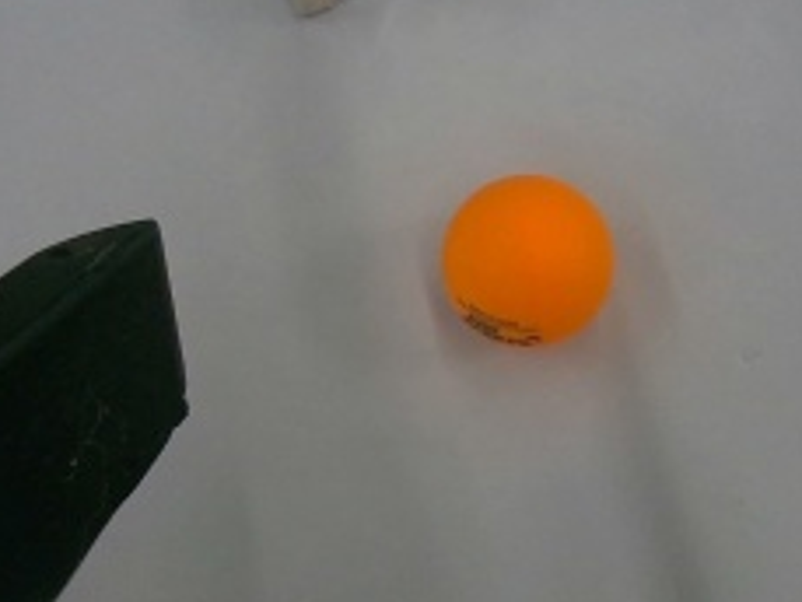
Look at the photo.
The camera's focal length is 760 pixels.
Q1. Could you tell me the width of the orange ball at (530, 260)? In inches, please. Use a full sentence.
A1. The true width of the orange ball at (530, 260) is 1.5 inches.

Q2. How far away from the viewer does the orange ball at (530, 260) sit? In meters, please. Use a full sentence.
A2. The orange ball at (530, 260) sits 0.161 meters from the camera.

